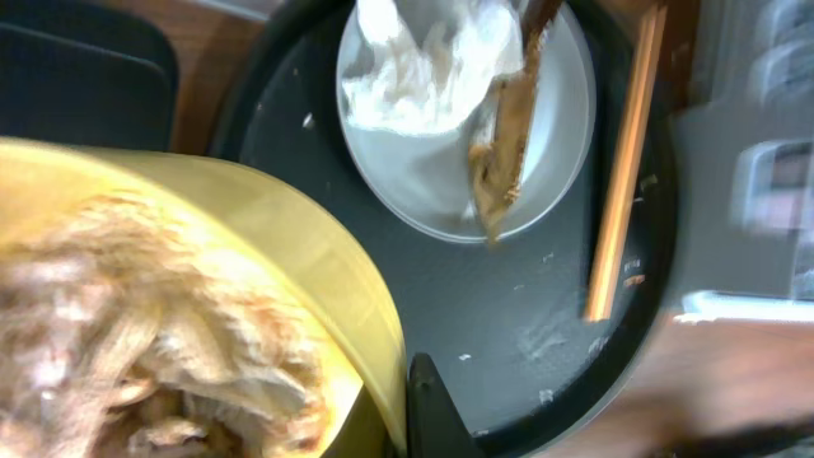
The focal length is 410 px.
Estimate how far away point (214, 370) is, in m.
0.118
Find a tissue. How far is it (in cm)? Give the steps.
Pixel: (420, 93)
Edges: (373, 68), (522, 68)
Apparent size = 522 - 373 = 149 px
Actual size ≈ 8.9 cm
Distance from the camera = focal length * actual size / apparent size = 410 * 8.9 / 149 = 24.5 cm
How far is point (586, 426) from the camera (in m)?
0.350
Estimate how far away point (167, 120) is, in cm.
22.4
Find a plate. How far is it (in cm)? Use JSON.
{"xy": [413, 169], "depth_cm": 27.7}
